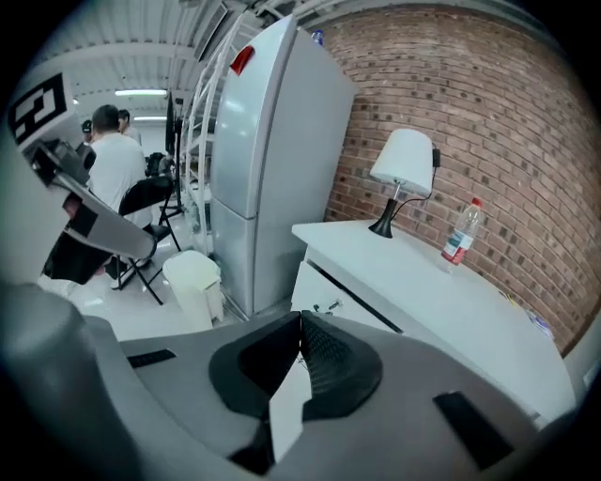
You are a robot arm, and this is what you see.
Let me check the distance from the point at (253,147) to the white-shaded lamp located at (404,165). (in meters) Roughly 0.452 meters.
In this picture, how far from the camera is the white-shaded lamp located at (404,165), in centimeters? Approximately 31.6 centimeters.
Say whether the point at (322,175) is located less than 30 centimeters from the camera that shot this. no
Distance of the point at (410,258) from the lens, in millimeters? Its depth is about 350 millimeters.
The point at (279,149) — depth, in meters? 0.455 meters, roughly.
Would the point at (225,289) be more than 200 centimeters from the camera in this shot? no
